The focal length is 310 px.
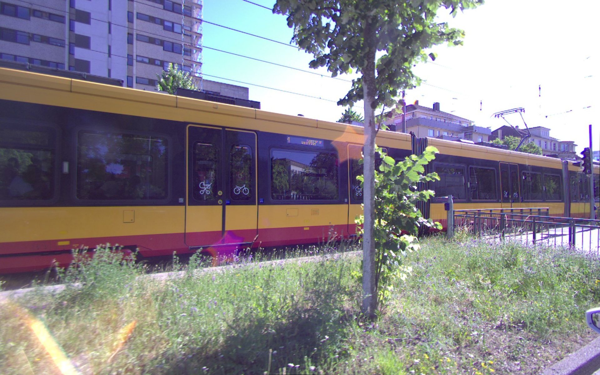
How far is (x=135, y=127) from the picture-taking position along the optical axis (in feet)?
18.3

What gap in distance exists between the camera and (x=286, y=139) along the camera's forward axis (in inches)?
292

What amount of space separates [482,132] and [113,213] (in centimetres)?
7117

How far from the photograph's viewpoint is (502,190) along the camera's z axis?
12.7 meters

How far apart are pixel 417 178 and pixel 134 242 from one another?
4932 mm

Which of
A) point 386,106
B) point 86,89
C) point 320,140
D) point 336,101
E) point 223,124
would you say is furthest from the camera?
point 320,140

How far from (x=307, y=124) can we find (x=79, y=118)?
15.2 feet

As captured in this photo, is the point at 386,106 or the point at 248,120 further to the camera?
the point at 248,120

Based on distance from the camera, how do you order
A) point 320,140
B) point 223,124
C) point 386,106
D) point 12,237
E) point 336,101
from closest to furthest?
point 386,106 → point 336,101 → point 12,237 → point 223,124 → point 320,140

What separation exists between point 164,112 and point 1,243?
3.18 metres

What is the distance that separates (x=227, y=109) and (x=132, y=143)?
1.98 metres

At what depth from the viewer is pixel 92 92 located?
17.6ft

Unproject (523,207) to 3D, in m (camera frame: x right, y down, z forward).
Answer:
(9.63, 0.72, 13.38)

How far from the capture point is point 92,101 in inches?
210

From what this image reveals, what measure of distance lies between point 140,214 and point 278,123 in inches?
136

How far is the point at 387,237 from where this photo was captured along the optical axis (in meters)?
3.70

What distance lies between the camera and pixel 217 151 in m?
6.50

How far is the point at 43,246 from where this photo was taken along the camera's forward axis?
4.91m

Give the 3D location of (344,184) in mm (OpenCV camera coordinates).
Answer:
(1124, -121, 8118)

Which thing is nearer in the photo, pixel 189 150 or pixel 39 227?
pixel 39 227

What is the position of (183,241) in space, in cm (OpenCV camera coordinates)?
(-232, 97, 602)

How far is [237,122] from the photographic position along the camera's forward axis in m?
6.71

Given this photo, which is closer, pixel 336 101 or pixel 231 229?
pixel 336 101
